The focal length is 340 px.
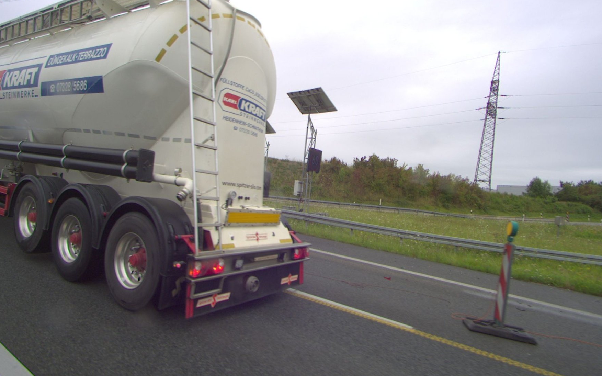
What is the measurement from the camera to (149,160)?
3728 mm

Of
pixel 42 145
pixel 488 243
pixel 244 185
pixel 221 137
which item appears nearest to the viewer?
pixel 221 137

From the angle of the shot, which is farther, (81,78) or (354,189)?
(354,189)

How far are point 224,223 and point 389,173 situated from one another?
47995 millimetres

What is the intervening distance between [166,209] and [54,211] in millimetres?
2080

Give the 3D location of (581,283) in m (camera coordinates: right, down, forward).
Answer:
(7.35, 2.40, 8.92)

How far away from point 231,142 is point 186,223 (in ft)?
3.12

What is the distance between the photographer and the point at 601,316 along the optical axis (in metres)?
6.34

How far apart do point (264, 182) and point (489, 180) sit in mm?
82437

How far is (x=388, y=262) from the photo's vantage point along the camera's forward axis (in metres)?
9.19

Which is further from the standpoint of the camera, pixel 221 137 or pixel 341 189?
pixel 341 189

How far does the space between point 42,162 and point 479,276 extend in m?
9.73

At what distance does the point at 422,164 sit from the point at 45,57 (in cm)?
5108

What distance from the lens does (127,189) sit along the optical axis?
185 inches

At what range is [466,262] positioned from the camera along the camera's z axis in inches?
421

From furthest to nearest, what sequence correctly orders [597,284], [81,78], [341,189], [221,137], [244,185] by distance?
[341,189], [597,284], [81,78], [244,185], [221,137]

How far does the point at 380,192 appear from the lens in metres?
47.0

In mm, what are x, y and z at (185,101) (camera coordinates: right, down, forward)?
(-1321, -957, 3898)

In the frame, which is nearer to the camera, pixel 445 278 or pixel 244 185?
pixel 244 185

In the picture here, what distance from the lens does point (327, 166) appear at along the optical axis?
49366 millimetres

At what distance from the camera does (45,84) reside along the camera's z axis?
4837 mm

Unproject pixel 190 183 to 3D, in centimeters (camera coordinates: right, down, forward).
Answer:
(-117, -4, 356)

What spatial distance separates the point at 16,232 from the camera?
6.73 m
